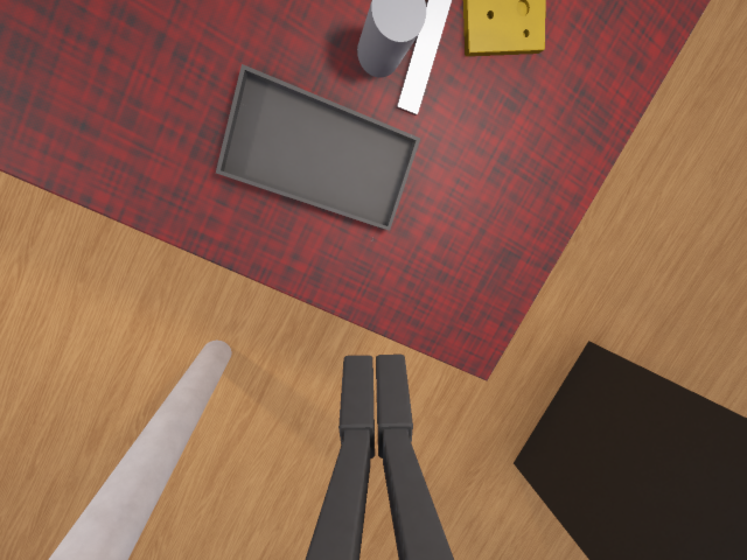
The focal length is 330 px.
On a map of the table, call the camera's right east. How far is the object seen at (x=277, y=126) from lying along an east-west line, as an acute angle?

18°

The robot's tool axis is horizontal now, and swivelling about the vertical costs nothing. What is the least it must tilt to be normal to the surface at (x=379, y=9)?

90°

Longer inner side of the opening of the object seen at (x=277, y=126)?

14.5cm

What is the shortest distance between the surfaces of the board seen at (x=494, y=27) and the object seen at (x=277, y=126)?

8.4cm

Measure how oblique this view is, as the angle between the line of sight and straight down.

17°

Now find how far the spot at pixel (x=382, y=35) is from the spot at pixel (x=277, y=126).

10.8cm

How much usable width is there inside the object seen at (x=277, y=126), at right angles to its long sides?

7.8cm

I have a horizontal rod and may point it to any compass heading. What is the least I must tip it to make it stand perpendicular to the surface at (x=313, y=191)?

90°

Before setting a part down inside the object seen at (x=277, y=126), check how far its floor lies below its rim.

1.1cm

